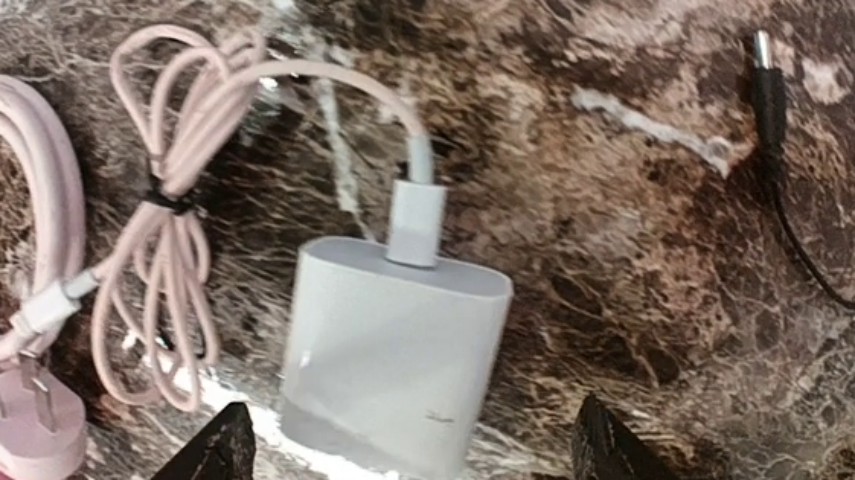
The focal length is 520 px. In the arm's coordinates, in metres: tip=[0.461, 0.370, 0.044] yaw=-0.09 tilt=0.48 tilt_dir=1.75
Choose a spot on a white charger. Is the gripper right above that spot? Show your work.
White charger: pixel (397, 325)
Where the gripper would land: (413, 430)
Gap right in the picture ≈ -0.003 m
Gap up in the picture ≈ 0.023 m
Picture right, in the arm's axes = (cos(yaw), sin(yaw)) = (cos(-0.09), sin(-0.09)) = (0.996, -0.090)
Picture up, in the arm's axes = (-sin(yaw), cos(yaw)) = (0.090, 0.996)
Move = gap right * picture right + gap up * picture up = -0.003 * (0.996, -0.090) + 0.023 * (0.090, 0.996) = (-0.001, 0.023) m
Goal = tip + move = (0.461, 0.370) + (-0.001, 0.023) = (0.460, 0.393) m
Distance to move = sqrt((-0.001)^2 + 0.023^2) = 0.023 m
Lined up (within 0.02 m)? 0.023 >= 0.02, so no
